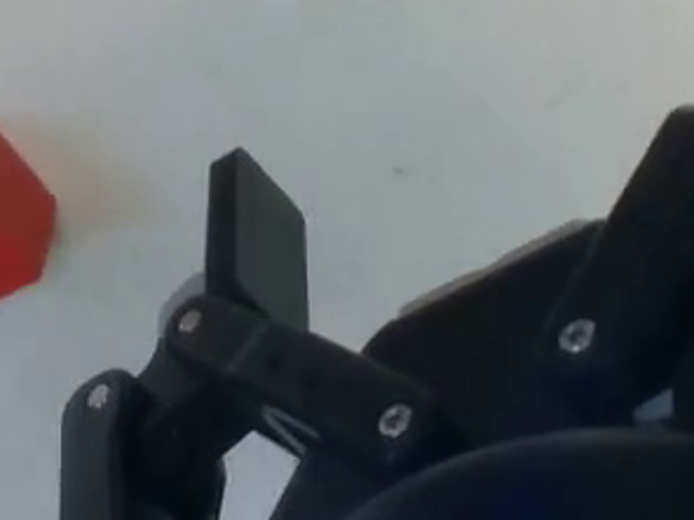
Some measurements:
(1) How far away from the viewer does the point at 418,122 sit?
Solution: About 57.7 centimeters.
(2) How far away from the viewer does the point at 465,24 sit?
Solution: About 54.9 centimeters.
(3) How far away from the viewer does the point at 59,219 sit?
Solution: About 60.0 centimeters.
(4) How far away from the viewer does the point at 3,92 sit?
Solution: About 55.7 centimeters.
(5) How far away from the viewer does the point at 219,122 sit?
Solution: About 57.2 centimeters.
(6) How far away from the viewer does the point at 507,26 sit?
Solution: About 55.1 centimeters.
